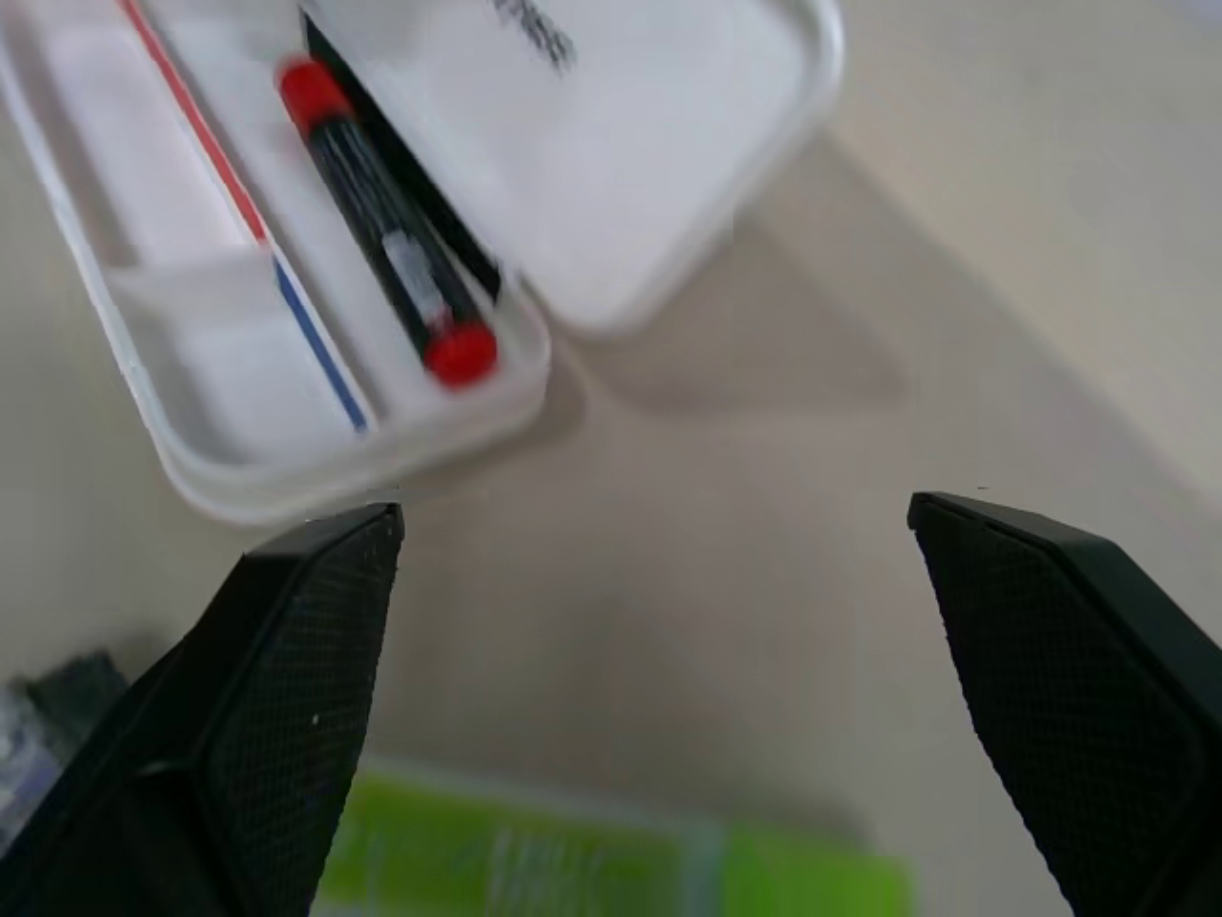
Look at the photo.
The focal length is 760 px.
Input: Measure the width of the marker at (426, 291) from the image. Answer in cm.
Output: about 1.7 cm
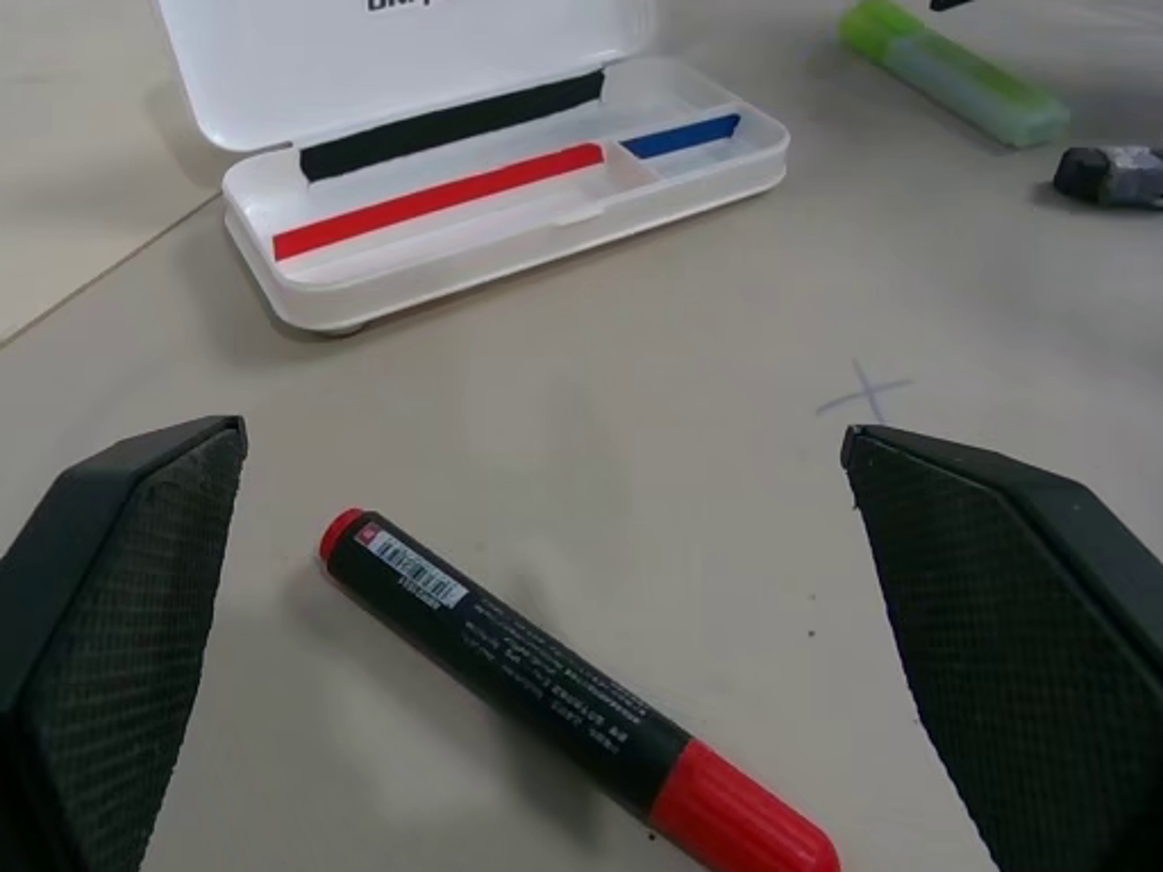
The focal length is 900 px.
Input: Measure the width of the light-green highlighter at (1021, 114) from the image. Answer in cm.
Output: about 2.4 cm
